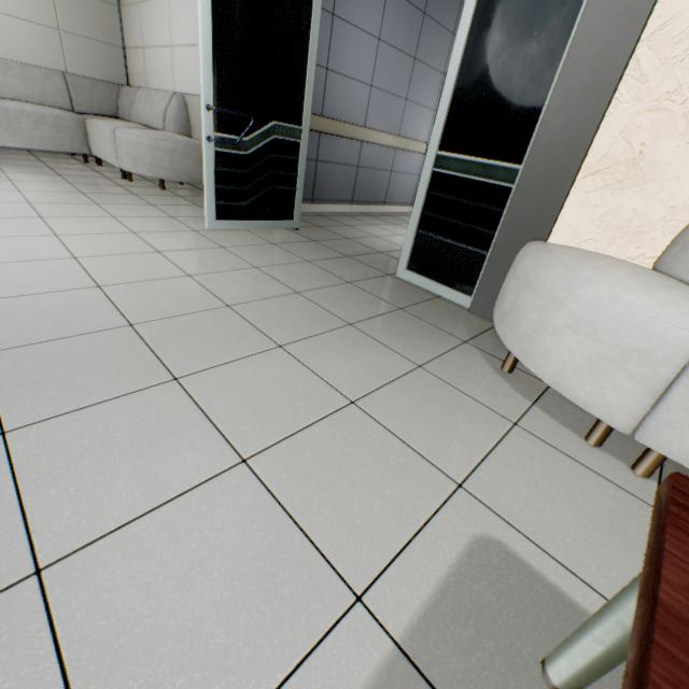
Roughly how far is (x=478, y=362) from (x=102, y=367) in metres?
1.77

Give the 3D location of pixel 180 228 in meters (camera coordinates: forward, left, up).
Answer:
(3.11, 1.48, 1.04)

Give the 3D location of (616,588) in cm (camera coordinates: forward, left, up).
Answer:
(93, -74, -66)

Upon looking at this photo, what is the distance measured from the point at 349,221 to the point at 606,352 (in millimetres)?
3983

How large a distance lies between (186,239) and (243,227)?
2.24ft

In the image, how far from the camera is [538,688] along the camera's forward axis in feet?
2.36

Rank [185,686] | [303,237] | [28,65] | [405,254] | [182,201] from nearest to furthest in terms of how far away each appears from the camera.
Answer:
[185,686]
[405,254]
[303,237]
[182,201]
[28,65]

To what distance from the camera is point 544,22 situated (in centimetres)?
190

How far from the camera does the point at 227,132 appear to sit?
2.94m

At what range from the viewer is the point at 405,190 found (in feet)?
20.2

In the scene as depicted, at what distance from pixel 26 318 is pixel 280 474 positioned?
1414mm

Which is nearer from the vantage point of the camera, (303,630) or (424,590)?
(303,630)

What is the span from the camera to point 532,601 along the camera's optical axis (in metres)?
0.87

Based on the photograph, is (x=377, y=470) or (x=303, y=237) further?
(x=303, y=237)

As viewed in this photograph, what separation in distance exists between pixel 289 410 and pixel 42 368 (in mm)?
929

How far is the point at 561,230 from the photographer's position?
79.7 inches

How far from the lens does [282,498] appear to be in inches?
39.1

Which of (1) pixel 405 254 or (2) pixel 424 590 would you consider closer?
(2) pixel 424 590

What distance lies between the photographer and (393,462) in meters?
1.18

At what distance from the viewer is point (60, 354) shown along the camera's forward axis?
137 cm

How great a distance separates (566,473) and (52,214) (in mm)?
3912

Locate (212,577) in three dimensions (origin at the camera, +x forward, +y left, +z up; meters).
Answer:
(0.79, 0.30, -0.54)

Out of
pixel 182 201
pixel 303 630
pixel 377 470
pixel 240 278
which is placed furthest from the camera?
pixel 182 201
